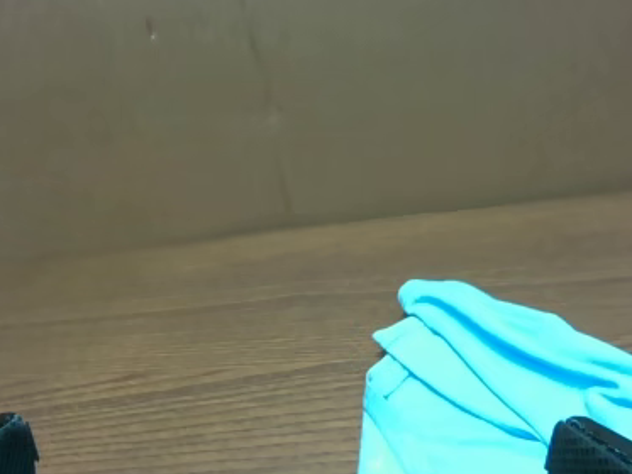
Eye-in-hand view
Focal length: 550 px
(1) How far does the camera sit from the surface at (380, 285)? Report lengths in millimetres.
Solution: The distance between the lens and the surface at (380, 285) is 506 millimetres.
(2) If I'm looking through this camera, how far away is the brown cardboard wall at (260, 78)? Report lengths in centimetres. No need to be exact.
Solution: From the viewpoint of this photo, the brown cardboard wall at (260, 78) is 58 centimetres away.
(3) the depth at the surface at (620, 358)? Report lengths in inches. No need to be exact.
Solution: The estimated depth of the surface at (620, 358) from the camera is 14 inches.
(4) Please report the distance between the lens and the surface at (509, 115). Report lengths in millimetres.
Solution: The z-distance from the camera to the surface at (509, 115) is 582 millimetres.
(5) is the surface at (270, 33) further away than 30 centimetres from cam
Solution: Yes
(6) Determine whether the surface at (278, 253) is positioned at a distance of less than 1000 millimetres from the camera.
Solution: Yes
